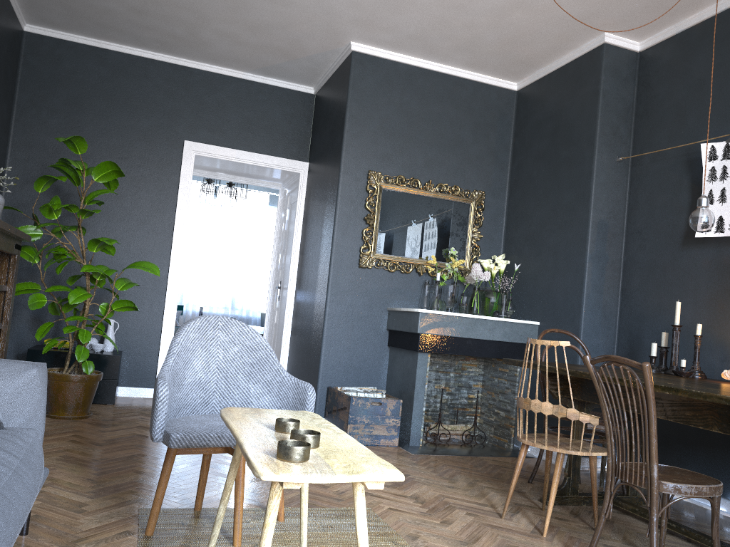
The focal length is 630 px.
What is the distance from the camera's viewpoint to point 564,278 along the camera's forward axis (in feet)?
14.9

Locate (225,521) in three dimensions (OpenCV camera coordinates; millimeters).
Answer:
(-555, 946, 2515)

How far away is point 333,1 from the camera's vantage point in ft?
14.2

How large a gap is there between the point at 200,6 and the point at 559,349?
11.7 feet

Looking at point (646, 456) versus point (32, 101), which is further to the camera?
point (32, 101)

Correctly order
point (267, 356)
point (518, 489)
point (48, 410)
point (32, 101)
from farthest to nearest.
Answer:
1. point (32, 101)
2. point (48, 410)
3. point (518, 489)
4. point (267, 356)

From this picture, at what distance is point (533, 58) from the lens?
4.90 m

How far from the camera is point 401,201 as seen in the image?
5048 mm

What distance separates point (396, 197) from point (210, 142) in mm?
1864

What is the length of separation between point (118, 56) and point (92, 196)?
1.77 meters

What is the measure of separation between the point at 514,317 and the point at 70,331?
328cm

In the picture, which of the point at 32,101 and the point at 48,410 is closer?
the point at 48,410

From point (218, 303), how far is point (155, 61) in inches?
202

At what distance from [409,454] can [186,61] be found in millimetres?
3915

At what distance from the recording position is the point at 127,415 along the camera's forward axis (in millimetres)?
4544

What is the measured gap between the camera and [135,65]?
551cm

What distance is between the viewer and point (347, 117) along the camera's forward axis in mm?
4935

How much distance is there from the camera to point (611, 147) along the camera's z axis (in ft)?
14.5

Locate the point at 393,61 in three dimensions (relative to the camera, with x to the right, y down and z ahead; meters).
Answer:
(0.23, -1.78, 5.07)

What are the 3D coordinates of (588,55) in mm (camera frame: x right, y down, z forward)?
(1616, -1653, 4570)

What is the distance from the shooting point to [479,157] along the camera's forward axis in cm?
531

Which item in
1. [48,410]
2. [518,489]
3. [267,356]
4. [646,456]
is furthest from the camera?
[48,410]

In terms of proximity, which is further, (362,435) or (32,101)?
(32,101)
